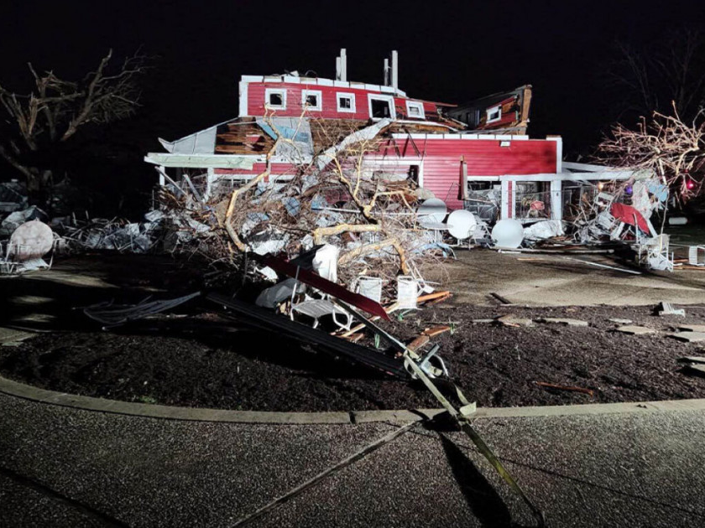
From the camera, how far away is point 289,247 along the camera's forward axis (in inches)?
300

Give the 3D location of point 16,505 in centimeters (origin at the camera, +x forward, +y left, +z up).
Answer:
(244, 146, -106)

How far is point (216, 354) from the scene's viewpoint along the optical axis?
4876mm

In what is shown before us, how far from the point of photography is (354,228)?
21.6 ft

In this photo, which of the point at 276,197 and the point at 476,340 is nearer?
the point at 476,340

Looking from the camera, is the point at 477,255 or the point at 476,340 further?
the point at 477,255

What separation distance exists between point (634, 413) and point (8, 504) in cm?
349

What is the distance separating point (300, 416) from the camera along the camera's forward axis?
351cm

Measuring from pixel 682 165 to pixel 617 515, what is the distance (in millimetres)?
6295

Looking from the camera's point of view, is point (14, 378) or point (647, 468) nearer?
point (647, 468)

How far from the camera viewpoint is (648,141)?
6.70 metres

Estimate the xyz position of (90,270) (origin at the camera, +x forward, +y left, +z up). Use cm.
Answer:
(1119, 525, -12)

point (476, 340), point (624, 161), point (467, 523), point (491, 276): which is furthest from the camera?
point (491, 276)

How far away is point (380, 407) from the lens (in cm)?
366

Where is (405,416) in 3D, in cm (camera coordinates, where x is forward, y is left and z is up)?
(348, -34, -96)

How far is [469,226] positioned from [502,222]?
93 cm

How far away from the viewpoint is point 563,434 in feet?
10.5

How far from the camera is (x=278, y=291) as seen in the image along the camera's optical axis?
5.95 m

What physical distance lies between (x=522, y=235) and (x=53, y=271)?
11.9 meters

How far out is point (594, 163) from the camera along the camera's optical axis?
87.1 ft

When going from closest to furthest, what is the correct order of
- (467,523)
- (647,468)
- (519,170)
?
(467,523) → (647,468) → (519,170)

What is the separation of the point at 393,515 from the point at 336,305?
318 centimetres

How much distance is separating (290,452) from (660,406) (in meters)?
2.49
